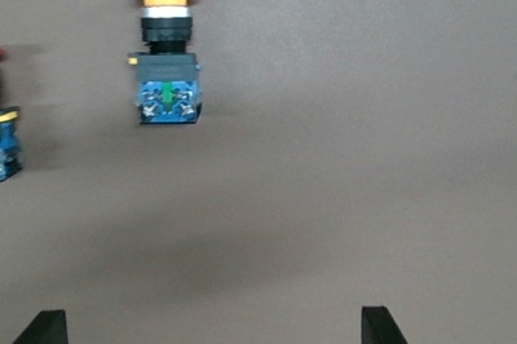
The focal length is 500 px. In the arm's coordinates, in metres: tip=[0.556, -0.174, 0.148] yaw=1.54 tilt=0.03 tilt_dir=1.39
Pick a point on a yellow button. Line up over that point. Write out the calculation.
Yellow button: pixel (168, 56)
Going straight down, the gripper lands at: (219, 197)
Error right in the image ≈ -0.028 m
Error up in the image ≈ 0.090 m
Image right, in the arm's axes = (cos(yaw), sin(yaw)) = (cos(1.54), sin(1.54)) = (0.031, 1.000)
Image up, in the arm's axes = (-sin(yaw), cos(yaw)) = (-1.000, 0.031)
Move = error right × image right + error up × image up = -0.028 × (0.031, 1.000) + 0.090 × (-1.000, 0.031) = (-0.091, -0.025) m
Goal = tip + move = (0.556, -0.174) + (-0.091, -0.025) = (0.465, -0.199) m
Distance to move = √((-0.091)² + (-0.025)²) = 0.094 m
Lined up before moving (within 0.02 m)? 0.094 ≥ 0.02, so no
